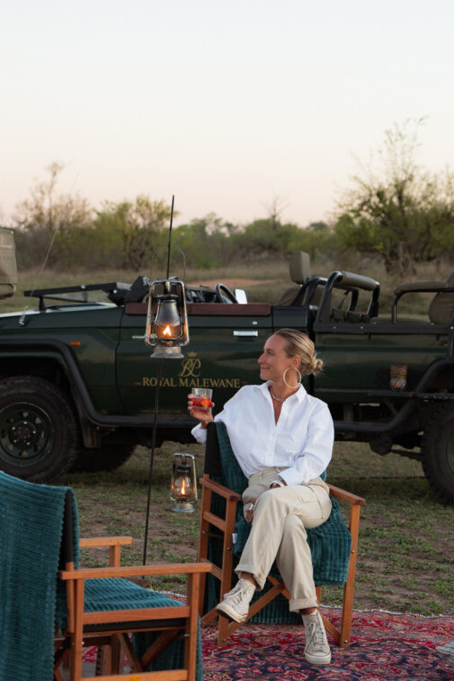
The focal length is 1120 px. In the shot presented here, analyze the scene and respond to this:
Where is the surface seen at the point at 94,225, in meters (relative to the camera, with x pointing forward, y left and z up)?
(44.18, 5.21, 4.50)

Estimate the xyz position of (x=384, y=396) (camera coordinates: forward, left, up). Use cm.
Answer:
(867, -122, -43)

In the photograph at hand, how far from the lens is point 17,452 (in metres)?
9.36

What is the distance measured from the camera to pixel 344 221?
38204 mm

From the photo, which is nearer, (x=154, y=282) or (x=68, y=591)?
(x=68, y=591)

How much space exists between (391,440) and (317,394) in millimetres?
797

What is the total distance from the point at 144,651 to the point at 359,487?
6116 mm

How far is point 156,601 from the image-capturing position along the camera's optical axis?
3678mm

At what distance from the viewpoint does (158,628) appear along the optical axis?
3.61 meters

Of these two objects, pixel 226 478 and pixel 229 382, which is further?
pixel 229 382

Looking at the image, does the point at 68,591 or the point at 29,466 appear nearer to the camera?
the point at 68,591

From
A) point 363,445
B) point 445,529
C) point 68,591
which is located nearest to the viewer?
point 68,591

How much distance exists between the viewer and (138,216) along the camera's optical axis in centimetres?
4240

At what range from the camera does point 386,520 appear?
26.8 ft

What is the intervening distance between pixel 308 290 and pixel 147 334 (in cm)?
345

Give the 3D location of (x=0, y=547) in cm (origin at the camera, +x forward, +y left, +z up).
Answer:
(363, 74, -67)

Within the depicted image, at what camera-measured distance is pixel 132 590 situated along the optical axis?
12.6 ft

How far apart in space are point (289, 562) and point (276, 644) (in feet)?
1.54

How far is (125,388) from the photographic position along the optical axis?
9.06 m

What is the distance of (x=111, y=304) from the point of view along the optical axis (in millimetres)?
9739

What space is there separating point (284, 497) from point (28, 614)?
1661 mm

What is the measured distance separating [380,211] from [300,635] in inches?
1304

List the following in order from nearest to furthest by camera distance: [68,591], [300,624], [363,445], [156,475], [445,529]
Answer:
[68,591] < [300,624] < [445,529] < [156,475] < [363,445]
